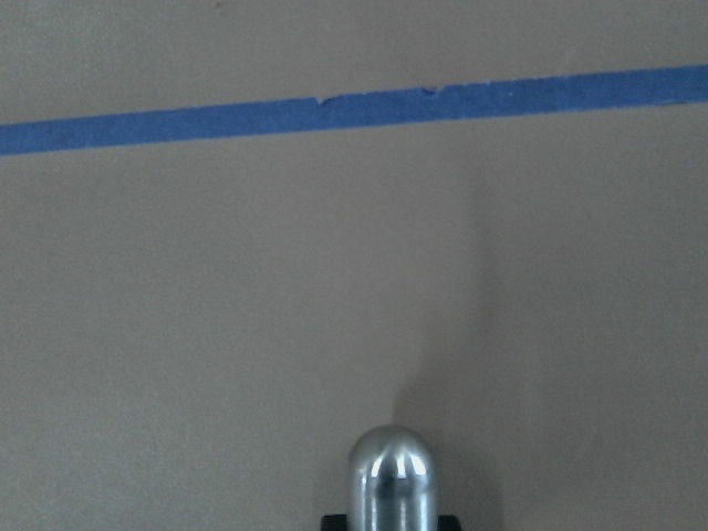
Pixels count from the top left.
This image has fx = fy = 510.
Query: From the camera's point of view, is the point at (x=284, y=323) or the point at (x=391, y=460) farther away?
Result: The point at (x=284, y=323)
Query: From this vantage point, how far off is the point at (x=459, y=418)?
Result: 15.5 centimeters
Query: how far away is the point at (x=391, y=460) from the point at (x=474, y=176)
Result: 8.2 centimeters
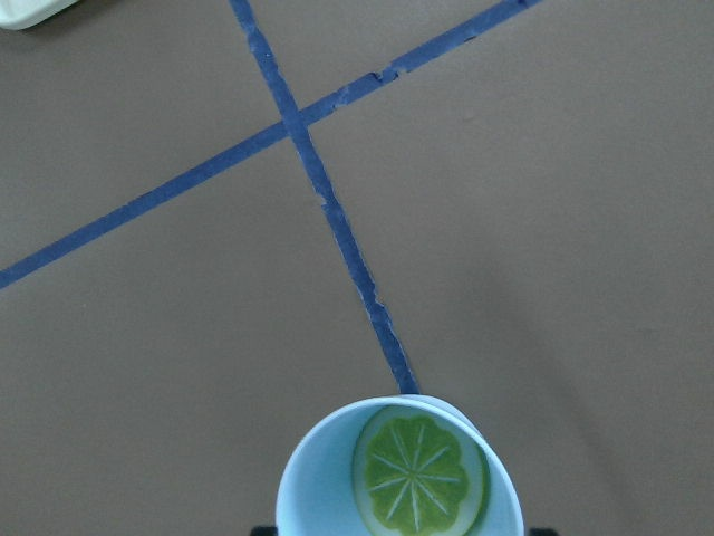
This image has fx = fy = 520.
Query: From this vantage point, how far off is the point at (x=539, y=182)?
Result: 24.1 centimeters
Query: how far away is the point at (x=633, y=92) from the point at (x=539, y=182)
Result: 5.9 centimeters
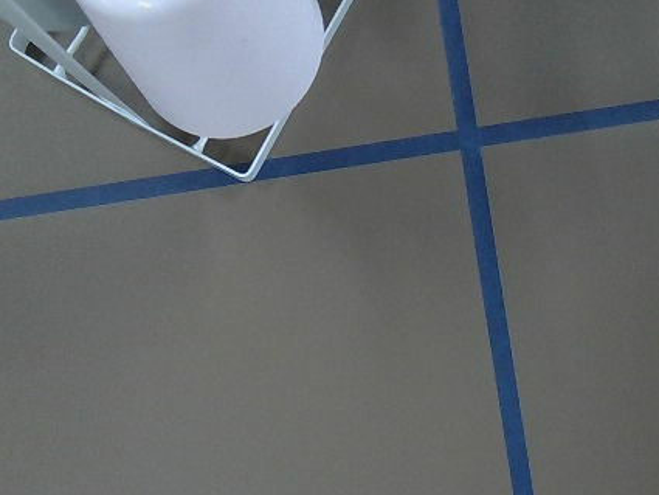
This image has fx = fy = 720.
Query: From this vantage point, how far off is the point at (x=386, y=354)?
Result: 35.7 centimeters
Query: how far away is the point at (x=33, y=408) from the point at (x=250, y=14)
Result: 23.9 centimeters
